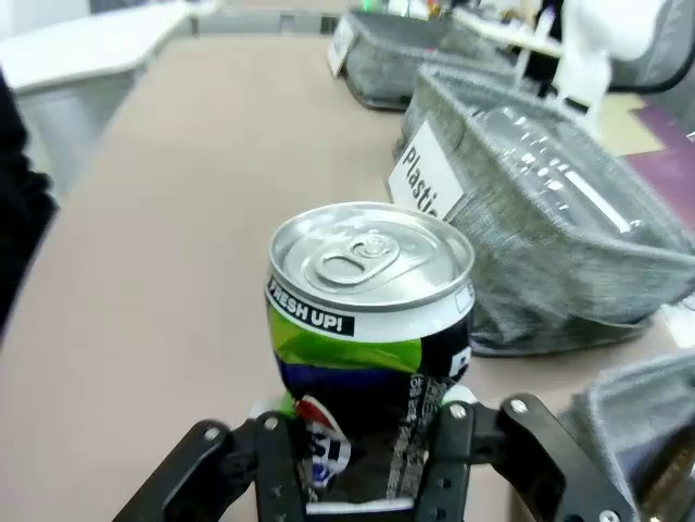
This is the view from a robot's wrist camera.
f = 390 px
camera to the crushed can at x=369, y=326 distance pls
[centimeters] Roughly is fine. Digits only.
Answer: 9
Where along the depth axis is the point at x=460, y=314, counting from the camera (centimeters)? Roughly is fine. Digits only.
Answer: 10
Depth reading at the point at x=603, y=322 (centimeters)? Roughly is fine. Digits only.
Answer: 22
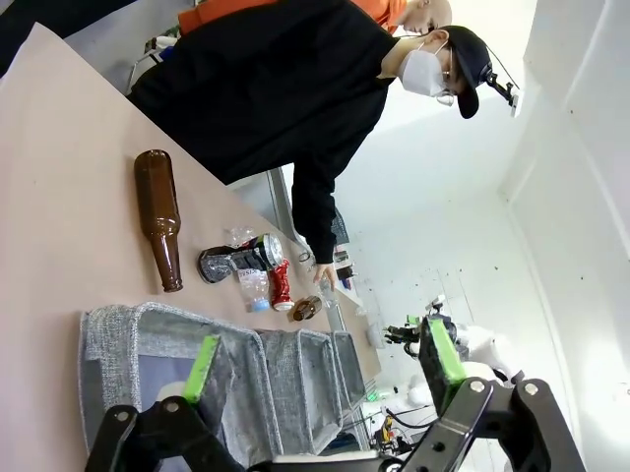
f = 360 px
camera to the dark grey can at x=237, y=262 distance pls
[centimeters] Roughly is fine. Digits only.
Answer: 55
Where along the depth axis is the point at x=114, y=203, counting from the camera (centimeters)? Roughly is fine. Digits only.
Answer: 40
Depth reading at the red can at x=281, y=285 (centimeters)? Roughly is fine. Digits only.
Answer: 84
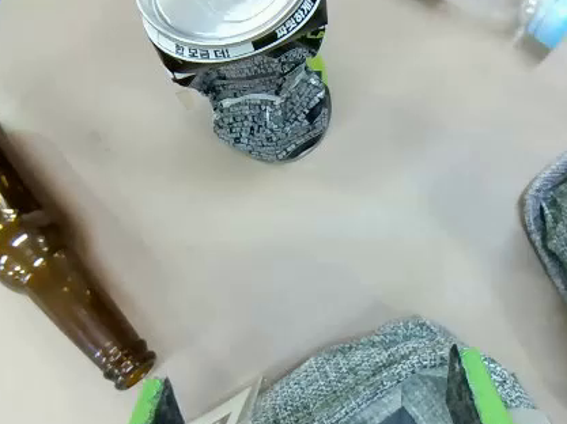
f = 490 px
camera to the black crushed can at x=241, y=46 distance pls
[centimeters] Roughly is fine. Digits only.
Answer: 13
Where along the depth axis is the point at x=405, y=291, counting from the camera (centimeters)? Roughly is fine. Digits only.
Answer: 23
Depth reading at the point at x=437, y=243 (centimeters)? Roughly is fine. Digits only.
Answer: 24
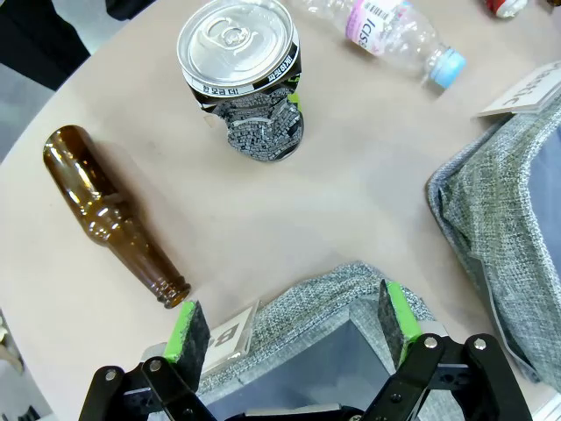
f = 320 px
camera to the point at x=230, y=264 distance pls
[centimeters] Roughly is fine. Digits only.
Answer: 25
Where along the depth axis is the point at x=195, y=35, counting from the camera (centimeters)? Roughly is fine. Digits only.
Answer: 13
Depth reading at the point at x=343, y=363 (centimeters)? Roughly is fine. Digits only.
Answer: 22
